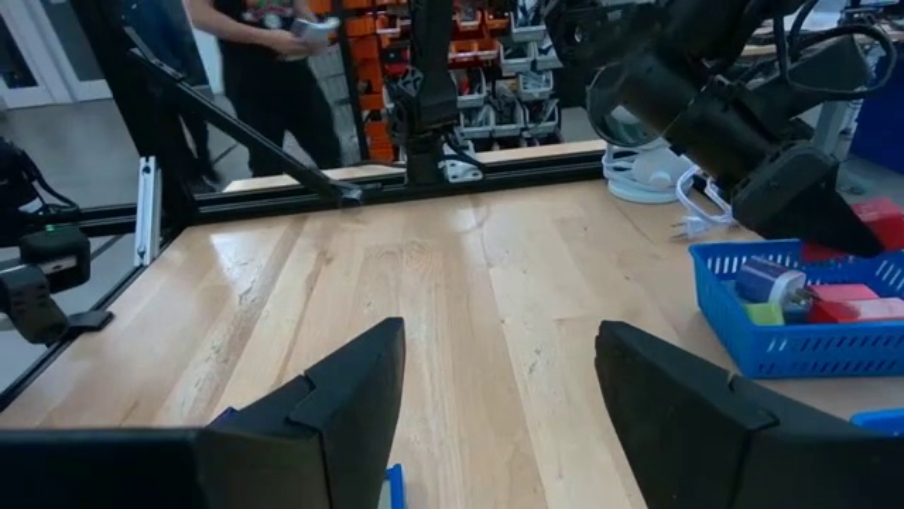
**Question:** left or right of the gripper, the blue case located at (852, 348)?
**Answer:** Pretty sure it's right.

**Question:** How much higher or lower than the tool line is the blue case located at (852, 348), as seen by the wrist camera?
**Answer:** That's 10.8 centimeters down, gripper frame.

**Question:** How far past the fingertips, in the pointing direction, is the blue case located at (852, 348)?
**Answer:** About 16.3 centimeters along the axis.

